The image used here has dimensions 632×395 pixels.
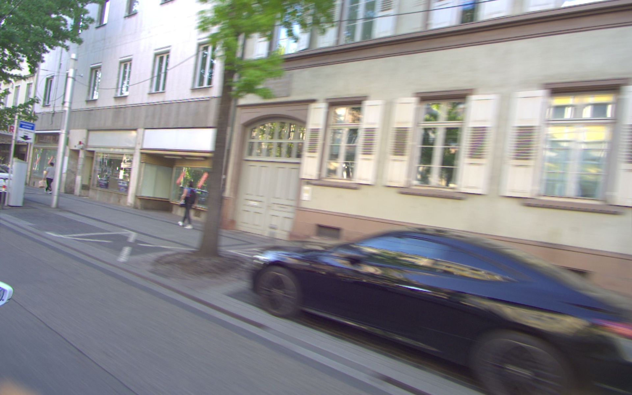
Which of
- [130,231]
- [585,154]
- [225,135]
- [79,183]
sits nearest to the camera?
[225,135]

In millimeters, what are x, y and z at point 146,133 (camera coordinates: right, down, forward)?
(-8160, -3352, 15534)

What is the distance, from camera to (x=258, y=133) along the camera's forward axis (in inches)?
482

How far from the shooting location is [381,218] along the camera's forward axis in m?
9.10

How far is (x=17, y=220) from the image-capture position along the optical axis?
9.69 meters

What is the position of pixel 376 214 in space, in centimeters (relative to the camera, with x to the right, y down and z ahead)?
(166, 22, 920)

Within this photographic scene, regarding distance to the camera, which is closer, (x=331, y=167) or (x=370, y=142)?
(x=370, y=142)

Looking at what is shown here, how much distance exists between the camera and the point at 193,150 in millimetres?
13621

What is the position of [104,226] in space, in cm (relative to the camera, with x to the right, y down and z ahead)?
(-672, 60, 1023)

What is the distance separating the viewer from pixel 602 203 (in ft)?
22.3

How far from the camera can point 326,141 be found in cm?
1038

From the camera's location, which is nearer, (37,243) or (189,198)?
(37,243)

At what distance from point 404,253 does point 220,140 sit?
162 inches

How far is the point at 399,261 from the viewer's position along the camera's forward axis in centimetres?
527

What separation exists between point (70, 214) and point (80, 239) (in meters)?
5.09

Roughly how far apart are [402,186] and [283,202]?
438 cm

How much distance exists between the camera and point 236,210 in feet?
40.8

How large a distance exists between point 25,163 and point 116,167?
8.67 m

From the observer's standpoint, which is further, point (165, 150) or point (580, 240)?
point (165, 150)

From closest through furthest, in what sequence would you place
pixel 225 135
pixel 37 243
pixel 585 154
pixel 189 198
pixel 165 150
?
pixel 225 135 → pixel 37 243 → pixel 585 154 → pixel 189 198 → pixel 165 150

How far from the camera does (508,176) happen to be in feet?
24.6

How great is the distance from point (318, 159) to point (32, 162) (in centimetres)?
2376

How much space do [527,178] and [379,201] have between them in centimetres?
353
